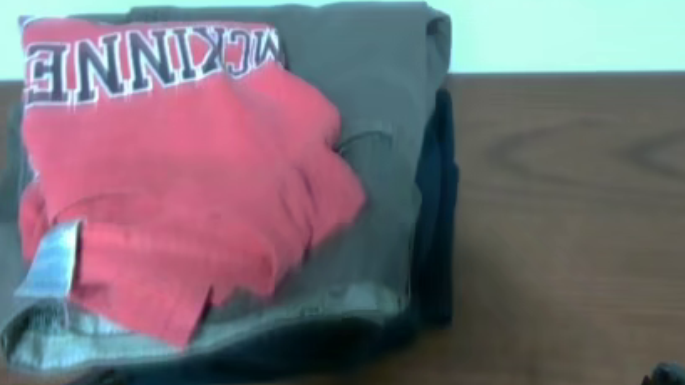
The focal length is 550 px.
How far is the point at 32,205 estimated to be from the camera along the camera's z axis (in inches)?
11.52

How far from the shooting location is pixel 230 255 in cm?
26.9

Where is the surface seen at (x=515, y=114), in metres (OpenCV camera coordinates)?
(0.151, -0.068, 0.465)

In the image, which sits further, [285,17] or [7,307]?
[285,17]

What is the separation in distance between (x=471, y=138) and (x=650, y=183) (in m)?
0.14

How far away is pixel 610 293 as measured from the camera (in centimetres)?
35.3

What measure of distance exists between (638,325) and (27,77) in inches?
15.17

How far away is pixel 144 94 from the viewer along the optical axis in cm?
30.3

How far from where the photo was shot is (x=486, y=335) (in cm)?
34.4

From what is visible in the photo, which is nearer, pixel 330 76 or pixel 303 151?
pixel 303 151

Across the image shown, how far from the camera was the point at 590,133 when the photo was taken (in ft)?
1.46

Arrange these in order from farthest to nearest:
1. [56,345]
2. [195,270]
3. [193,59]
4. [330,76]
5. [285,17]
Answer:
[285,17] > [330,76] > [193,59] > [56,345] > [195,270]

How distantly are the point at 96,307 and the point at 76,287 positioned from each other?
1.5cm

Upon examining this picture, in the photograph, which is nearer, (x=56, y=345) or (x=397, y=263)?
(x=397, y=263)

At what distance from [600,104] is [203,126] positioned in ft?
1.14

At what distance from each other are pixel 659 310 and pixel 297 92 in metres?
0.27

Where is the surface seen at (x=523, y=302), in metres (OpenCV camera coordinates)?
(0.122, 0.074, 0.356)

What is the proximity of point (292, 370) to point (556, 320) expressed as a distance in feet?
0.57

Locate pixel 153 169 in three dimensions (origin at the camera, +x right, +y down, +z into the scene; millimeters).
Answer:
(-93, -11, 278)

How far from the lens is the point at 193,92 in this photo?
311 mm

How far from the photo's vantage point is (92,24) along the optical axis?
32.8 cm

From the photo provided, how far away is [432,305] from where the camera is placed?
1.151ft

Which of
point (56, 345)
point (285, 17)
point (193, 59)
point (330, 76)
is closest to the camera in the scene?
point (56, 345)
